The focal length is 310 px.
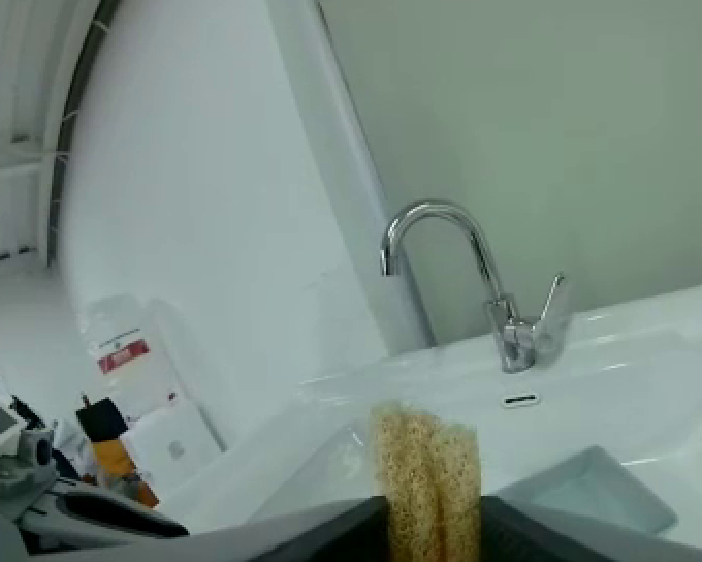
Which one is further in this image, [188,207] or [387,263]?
[188,207]

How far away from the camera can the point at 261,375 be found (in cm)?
88.6

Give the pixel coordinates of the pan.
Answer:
(589, 488)

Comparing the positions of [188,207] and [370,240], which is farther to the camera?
[188,207]

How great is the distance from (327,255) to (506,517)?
1.947 feet

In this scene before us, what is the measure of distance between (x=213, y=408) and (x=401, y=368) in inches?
37.40

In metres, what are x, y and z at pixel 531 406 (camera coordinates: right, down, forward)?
(0.235, 0.161, 0.339)

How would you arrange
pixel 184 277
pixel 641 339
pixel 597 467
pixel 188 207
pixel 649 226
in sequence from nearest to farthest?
1. pixel 597 467
2. pixel 641 339
3. pixel 649 226
4. pixel 188 207
5. pixel 184 277

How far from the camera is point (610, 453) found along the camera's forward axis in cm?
26.3

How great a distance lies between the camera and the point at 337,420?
53.5 cm

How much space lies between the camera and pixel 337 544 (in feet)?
0.222

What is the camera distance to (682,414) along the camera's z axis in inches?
8.45

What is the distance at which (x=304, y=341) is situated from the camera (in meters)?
0.735

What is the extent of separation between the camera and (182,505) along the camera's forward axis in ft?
1.349

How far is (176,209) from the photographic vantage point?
99.6 cm

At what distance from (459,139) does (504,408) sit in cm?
52.2

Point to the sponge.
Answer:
(434, 544)

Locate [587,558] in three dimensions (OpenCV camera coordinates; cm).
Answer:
(5.1, 6.2, 3.9)

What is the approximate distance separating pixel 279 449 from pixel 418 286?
1.454 ft
